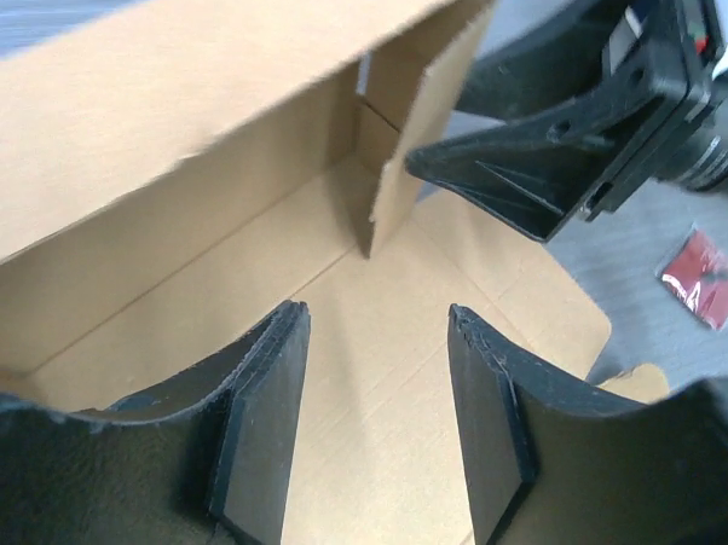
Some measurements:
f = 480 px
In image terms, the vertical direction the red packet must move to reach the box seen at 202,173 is up.
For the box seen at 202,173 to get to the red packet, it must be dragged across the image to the right.
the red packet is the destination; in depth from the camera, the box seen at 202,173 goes farther
